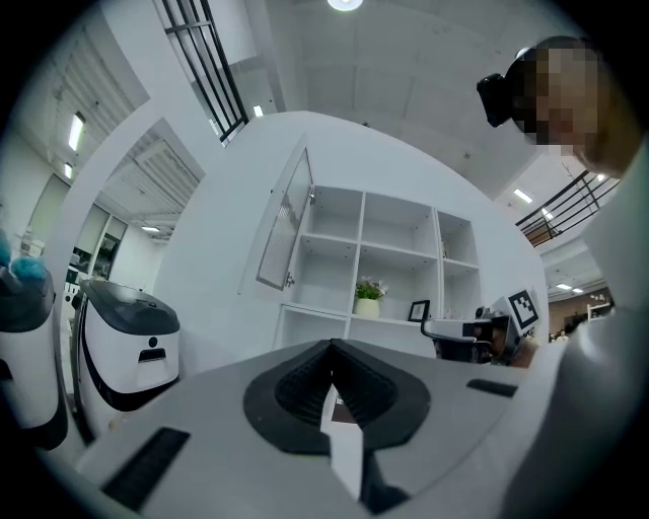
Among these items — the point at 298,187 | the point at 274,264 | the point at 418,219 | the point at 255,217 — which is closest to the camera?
the point at 274,264

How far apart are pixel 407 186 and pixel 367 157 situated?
1.478 feet

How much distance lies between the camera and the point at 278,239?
0.47m

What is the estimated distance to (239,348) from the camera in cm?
75.8

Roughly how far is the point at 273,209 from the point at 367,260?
1.870ft

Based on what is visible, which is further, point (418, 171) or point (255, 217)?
point (418, 171)

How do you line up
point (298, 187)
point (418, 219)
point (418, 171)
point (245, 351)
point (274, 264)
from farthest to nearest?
point (418, 171) > point (418, 219) > point (245, 351) > point (298, 187) > point (274, 264)

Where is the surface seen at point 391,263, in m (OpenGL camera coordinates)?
(0.348, -0.012, -0.792)

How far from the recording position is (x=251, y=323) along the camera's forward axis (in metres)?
0.81

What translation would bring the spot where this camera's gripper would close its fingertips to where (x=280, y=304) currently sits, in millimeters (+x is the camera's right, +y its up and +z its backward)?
(-200, -126, -485)

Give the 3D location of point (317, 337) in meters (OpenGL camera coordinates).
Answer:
(-0.052, -0.410, -0.770)

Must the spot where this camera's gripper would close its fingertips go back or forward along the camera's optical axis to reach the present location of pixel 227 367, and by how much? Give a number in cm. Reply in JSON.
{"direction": "back", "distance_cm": 4.6}

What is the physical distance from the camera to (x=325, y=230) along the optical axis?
95.3 centimetres

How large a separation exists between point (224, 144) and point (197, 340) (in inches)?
83.95

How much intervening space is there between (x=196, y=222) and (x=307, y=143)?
116.1cm

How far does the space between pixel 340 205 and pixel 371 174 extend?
53.1cm

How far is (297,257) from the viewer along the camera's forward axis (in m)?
0.71

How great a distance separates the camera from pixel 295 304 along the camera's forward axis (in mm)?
597

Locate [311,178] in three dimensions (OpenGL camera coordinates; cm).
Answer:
(-7.8, 40.5, -70.1)

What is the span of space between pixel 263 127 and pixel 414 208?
2042 millimetres

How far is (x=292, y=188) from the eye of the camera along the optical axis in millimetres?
508

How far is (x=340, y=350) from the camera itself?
9.5 cm

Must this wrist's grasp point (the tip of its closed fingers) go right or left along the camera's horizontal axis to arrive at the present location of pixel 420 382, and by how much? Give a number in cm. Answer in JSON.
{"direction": "right", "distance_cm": 3.2}

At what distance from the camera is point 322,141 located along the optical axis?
4.299ft

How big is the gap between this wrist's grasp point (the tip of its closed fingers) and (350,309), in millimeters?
496

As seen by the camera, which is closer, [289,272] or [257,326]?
[289,272]

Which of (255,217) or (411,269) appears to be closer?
(411,269)
